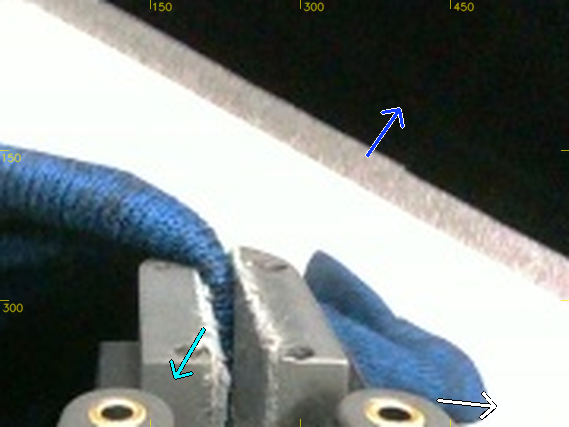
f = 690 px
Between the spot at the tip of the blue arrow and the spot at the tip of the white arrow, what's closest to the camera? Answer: the spot at the tip of the white arrow
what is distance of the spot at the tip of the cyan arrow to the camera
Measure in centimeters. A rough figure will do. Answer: 8 centimeters
